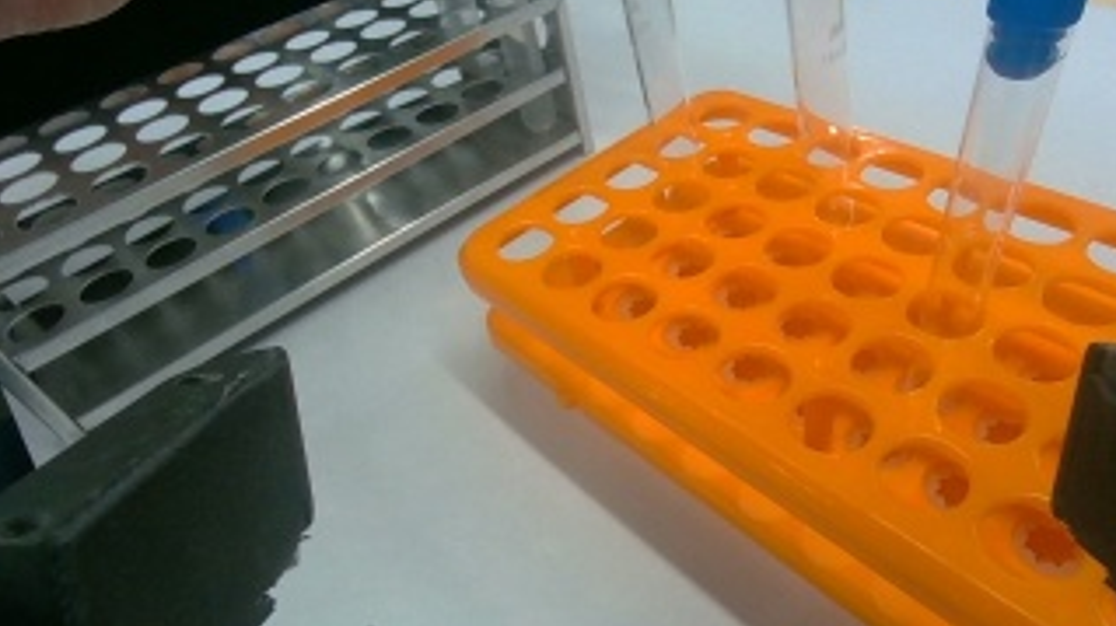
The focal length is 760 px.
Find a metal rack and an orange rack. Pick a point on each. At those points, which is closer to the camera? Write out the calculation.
Metal rack: at (71, 299), depth ≈ 25.7 cm
Orange rack: at (701, 281), depth ≈ 20.4 cm
Comparison: 20.4 < 25.7
Closer: orange rack
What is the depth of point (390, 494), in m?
0.23
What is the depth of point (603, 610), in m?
0.20
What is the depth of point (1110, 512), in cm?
7.9
